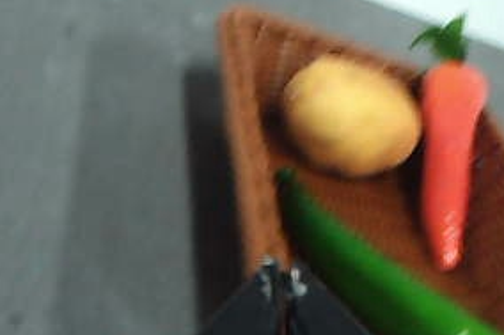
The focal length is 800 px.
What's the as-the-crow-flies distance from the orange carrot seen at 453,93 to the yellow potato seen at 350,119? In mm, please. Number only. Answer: 90
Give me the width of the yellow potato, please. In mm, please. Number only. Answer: 83
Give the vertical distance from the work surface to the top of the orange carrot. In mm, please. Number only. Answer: 85
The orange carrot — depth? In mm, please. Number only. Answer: 489
